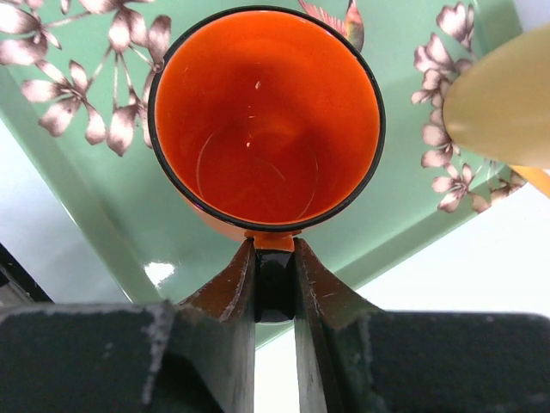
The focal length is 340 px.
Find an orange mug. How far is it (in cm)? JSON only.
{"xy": [268, 120], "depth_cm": 18.6}
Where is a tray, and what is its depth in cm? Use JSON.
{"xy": [155, 247], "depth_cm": 21.5}
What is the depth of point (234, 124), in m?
0.186
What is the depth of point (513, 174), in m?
0.245
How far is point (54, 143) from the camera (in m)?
0.194
